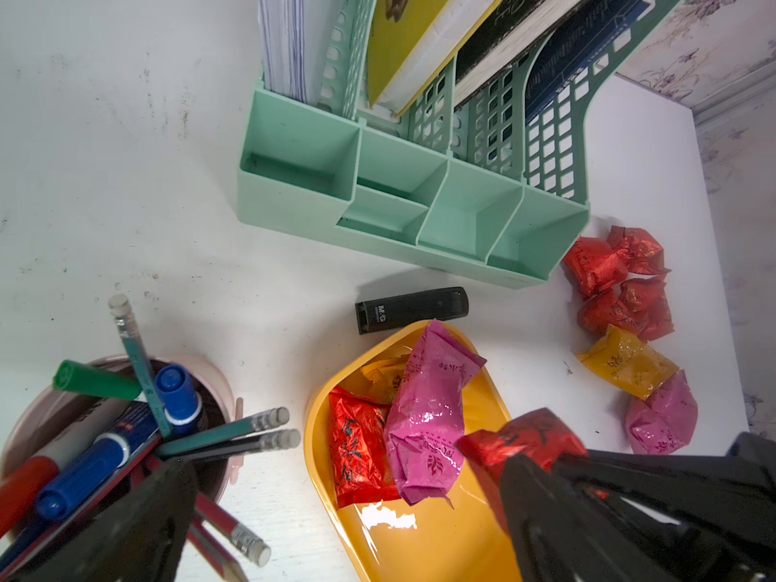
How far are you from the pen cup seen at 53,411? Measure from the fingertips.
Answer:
165 millimetres.
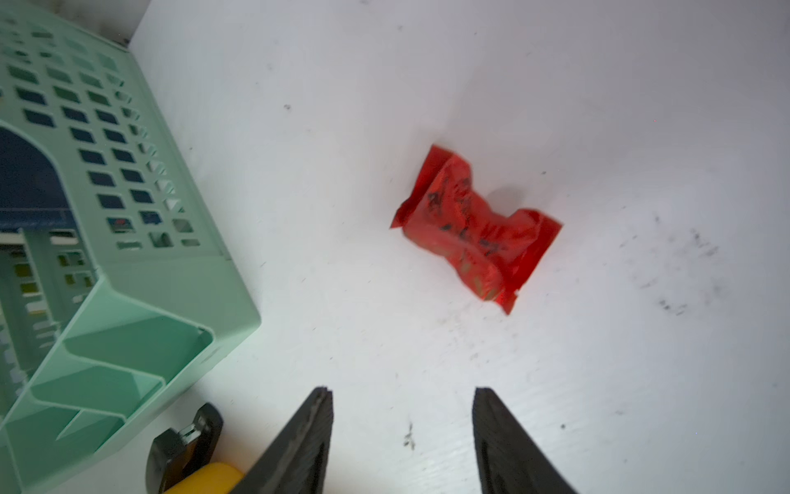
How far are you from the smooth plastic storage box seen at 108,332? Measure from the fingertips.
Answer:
267 millimetres.
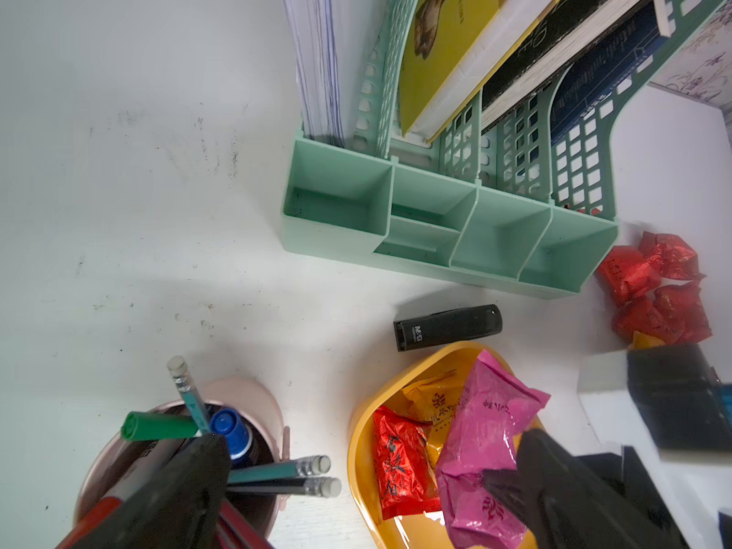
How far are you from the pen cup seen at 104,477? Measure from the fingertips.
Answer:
164 millimetres.
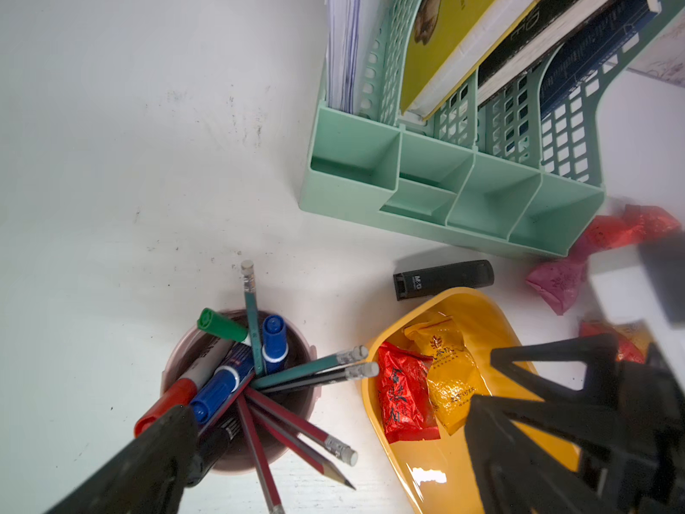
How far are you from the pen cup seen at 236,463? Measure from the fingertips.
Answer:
123 millimetres.
